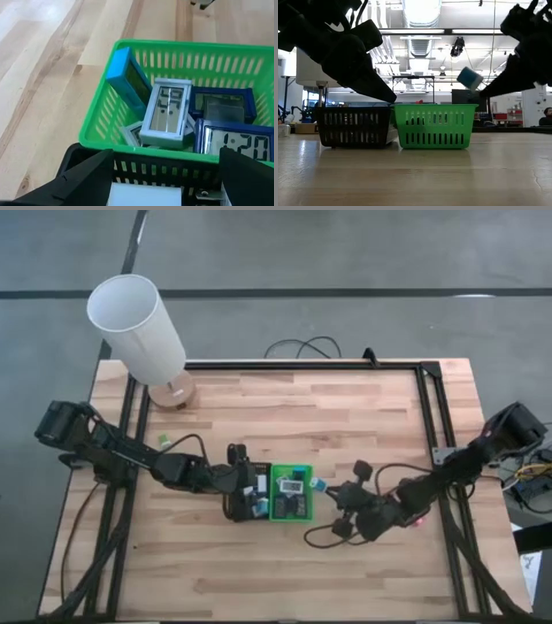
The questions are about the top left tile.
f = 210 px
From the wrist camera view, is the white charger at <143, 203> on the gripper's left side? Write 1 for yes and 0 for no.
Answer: 1
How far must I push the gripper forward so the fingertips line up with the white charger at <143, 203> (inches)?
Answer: Still 0.3in.
